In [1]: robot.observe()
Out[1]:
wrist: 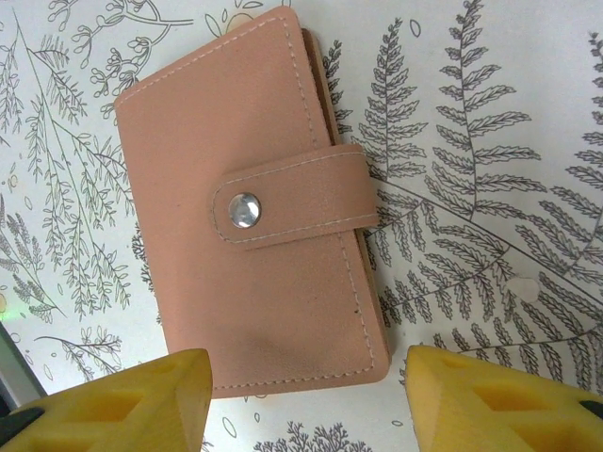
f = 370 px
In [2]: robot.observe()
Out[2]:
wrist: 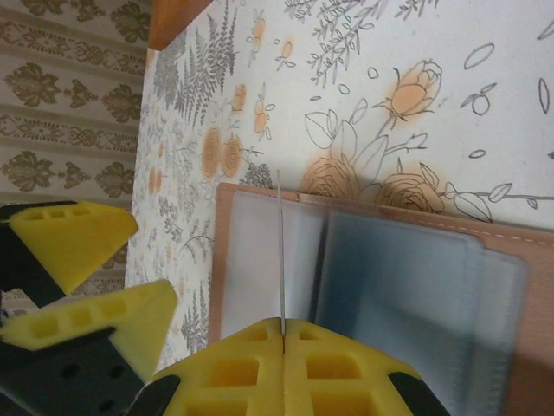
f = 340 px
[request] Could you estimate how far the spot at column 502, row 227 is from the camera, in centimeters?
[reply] 8.4 cm.
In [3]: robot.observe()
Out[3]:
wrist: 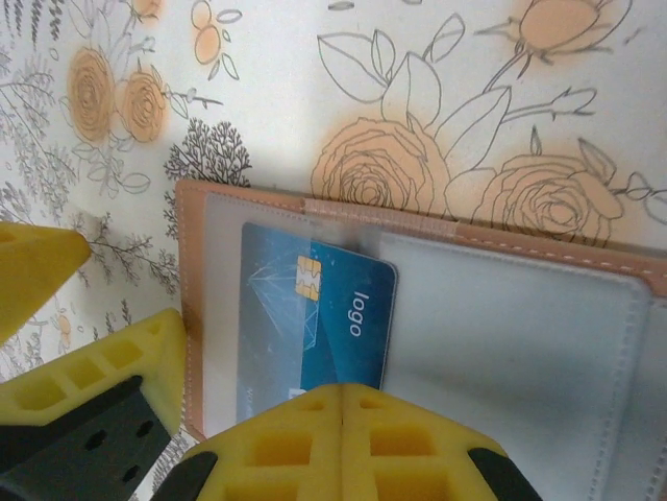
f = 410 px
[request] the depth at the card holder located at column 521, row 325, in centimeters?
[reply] 9.0 cm.
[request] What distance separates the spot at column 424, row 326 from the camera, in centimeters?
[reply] 10.2 cm.
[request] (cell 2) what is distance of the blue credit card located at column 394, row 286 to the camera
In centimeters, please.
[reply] 10.7 cm.
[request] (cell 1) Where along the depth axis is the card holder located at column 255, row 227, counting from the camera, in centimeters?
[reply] 10.1 cm.
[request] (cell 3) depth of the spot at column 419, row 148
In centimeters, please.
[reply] 9.8 cm.
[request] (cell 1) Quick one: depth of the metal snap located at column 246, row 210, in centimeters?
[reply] 10.1 cm.
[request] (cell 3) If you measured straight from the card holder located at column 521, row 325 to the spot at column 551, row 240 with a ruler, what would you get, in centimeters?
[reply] 2.0 cm.
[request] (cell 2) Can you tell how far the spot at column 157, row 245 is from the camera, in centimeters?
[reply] 40.3 cm.
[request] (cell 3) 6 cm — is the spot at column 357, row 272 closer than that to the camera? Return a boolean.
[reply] False
